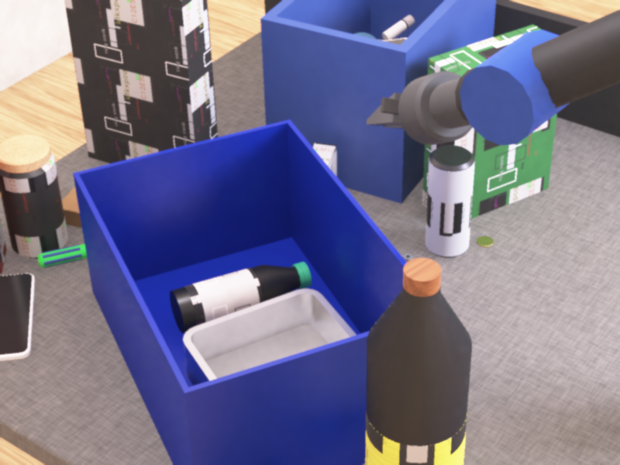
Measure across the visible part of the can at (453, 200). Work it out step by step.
Actual span ≈ 5.3 cm
Edges: (427, 199), (471, 202)
Span in pixels = √((471 − 427)² + (202 − 199)²) = 44 px
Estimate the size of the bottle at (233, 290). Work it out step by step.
Actual span ≈ 16.3 cm
Edges: (173, 313), (305, 264)
Span in pixels = √((305 − 173)² + (313 − 264)²) = 141 px
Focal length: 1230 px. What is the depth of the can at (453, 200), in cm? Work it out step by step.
Depth = focal length × actual span ÷ span in pixels = 1230 × 5.3 ÷ 44 = 148.2 cm
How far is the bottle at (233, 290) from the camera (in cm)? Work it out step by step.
Depth = focal length × actual span ÷ span in pixels = 1230 × 16.3 ÷ 141 = 142.2 cm
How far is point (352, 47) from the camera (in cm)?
148.6
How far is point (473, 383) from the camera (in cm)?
131.6
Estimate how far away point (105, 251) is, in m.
1.283
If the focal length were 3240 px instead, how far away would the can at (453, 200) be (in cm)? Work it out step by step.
Depth = focal length × actual span ÷ span in pixels = 3240 × 5.3 ÷ 44 = 390.3 cm
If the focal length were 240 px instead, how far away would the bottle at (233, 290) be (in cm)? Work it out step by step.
Depth = focal length × actual span ÷ span in pixels = 240 × 16.3 ÷ 141 = 27.7 cm
